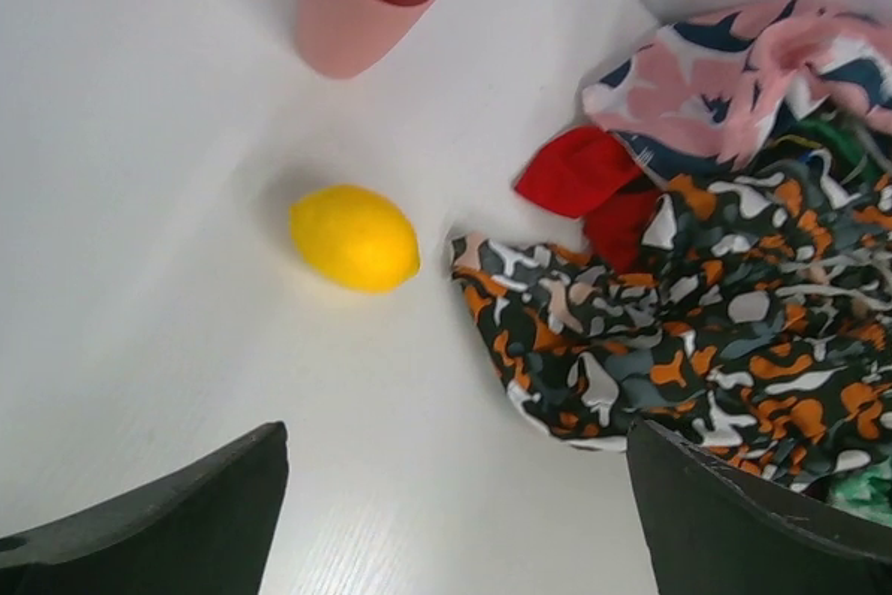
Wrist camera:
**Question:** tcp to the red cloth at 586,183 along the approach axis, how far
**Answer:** 34.2 centimeters

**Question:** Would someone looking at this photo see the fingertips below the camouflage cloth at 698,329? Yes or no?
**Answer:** yes

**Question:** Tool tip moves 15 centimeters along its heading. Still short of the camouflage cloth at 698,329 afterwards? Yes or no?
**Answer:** yes

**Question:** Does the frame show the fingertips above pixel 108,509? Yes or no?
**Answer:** yes

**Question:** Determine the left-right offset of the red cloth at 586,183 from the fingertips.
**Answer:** right 10.5 centimeters

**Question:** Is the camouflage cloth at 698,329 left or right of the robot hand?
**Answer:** right

